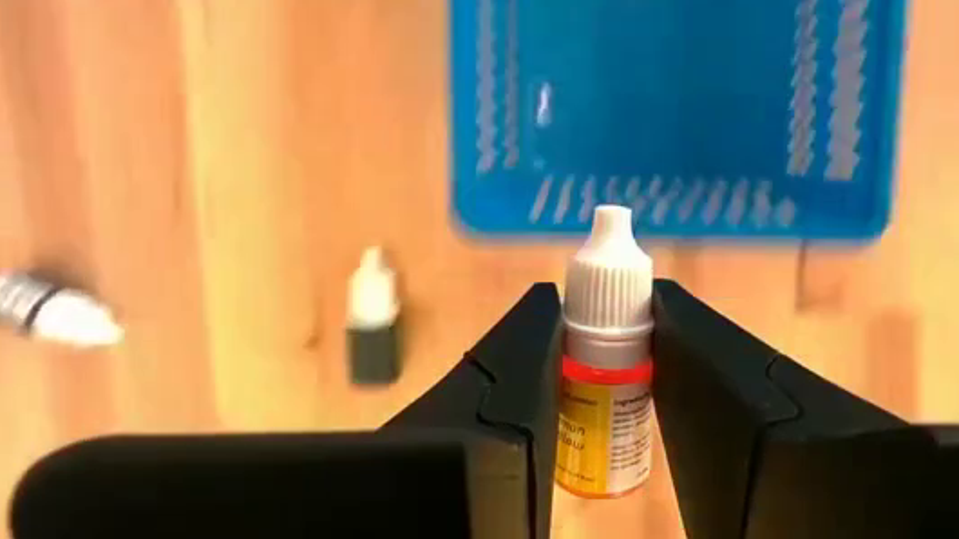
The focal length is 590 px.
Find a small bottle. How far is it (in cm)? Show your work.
Position in the image: (605, 397)
Edge pixels: (602, 496), (608, 207)
Size in the image = √((608 − 602)² + (496 − 207)²) = 289 px
Actual size ≈ 4.8 cm
Distance = focal length × actual size / size in the image = 590 × 4.8 / 289 = 9.8 cm
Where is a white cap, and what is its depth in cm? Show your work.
Position in the image: (371, 281)
Edge pixels: (374, 246), (374, 328)
Size in the image = 328 − 246 = 82 px
Actual size ≈ 2.9 cm
Distance = focal length × actual size / size in the image = 590 × 2.9 / 82 = 20.9 cm
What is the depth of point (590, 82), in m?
0.205
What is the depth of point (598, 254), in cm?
9.9
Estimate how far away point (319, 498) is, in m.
0.036
